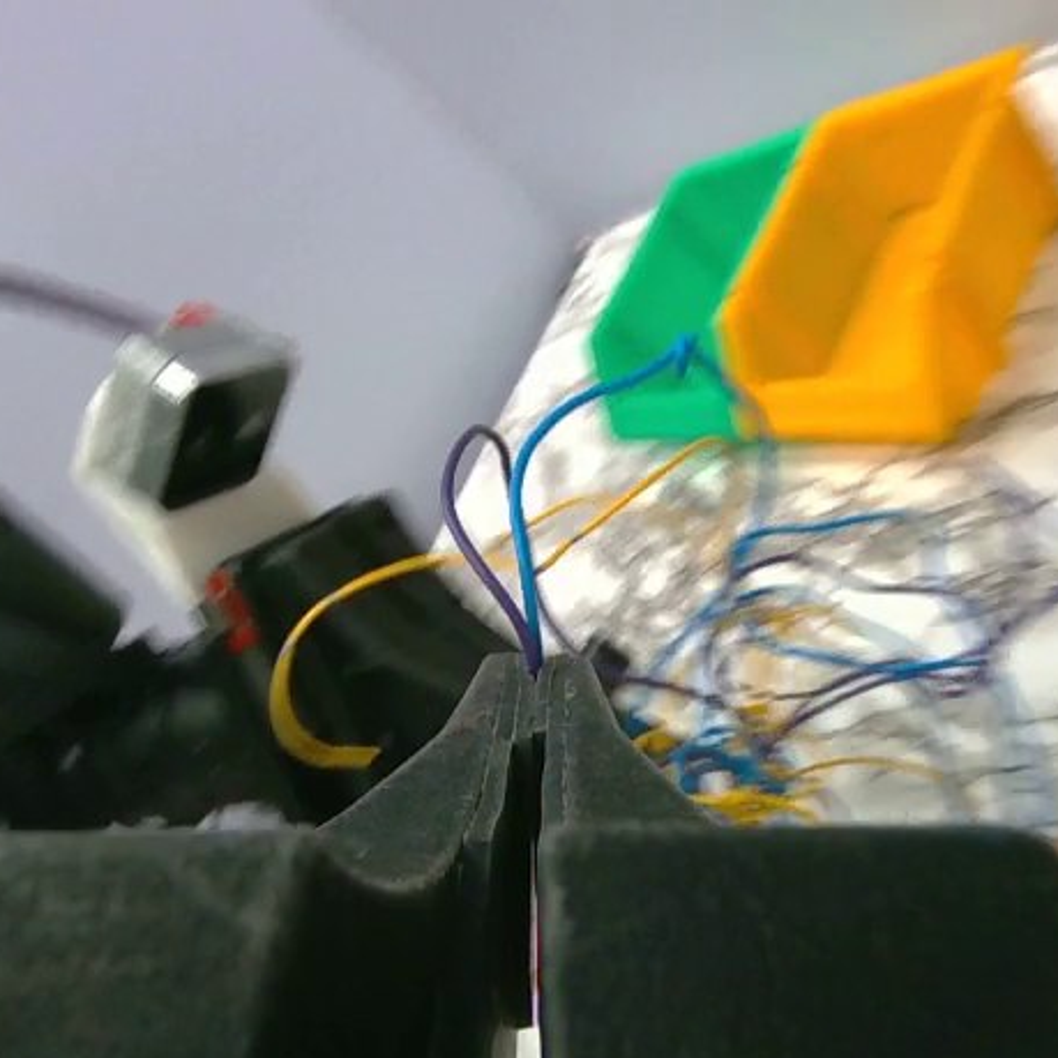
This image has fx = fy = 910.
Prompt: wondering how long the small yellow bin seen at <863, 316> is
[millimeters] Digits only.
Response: 194

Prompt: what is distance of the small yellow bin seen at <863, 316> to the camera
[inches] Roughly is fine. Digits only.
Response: 20

